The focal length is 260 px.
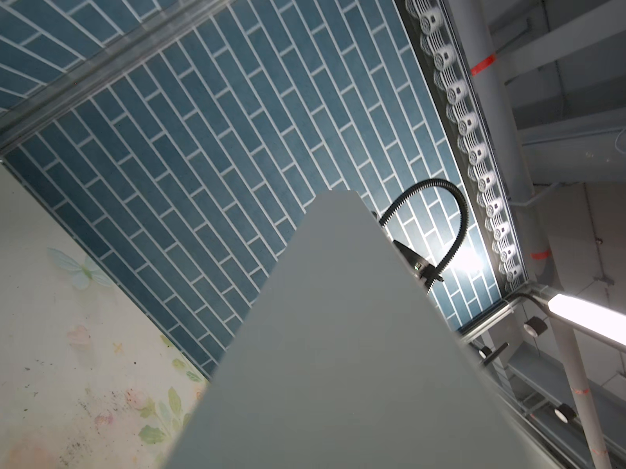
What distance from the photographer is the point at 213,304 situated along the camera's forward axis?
2.220 ft

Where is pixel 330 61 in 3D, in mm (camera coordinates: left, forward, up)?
(-40, 629, 363)

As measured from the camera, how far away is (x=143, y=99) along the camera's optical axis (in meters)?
0.588

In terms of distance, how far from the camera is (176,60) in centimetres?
58.6

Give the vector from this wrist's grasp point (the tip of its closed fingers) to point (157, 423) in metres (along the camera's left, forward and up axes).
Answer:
(0.271, 0.355, -0.249)

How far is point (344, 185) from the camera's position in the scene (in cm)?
67.5

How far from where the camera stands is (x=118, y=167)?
0.601 metres

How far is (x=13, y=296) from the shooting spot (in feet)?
1.242

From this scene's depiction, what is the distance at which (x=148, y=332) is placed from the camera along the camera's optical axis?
56.1cm

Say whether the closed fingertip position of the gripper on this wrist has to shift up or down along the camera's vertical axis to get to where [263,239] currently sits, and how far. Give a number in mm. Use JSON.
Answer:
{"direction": "up", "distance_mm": 42}

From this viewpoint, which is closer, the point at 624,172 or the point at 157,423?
the point at 157,423

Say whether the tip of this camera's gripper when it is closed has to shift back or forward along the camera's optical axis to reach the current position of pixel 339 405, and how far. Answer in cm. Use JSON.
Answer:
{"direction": "back", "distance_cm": 4.8}

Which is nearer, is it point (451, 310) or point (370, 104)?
point (370, 104)

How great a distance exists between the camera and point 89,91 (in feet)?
1.861

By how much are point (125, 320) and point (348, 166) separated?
0.572m

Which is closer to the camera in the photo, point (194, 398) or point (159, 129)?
point (194, 398)

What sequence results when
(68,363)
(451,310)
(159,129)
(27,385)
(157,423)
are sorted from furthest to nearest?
(451,310) > (159,129) > (157,423) > (68,363) > (27,385)

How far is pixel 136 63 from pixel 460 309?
1.013m

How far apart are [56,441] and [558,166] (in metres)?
2.773

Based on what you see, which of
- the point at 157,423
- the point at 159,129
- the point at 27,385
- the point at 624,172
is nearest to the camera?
the point at 27,385

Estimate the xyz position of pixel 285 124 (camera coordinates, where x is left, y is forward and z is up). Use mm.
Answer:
(62, 631, 233)

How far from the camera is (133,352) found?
49.5 centimetres

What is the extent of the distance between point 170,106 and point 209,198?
0.189 m

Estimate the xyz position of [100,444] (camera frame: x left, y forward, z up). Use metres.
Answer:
(0.288, 0.349, -0.266)

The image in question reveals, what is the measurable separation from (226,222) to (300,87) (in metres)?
0.339

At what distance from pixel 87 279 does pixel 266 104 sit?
0.484 m

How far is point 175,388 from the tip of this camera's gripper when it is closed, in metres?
0.573
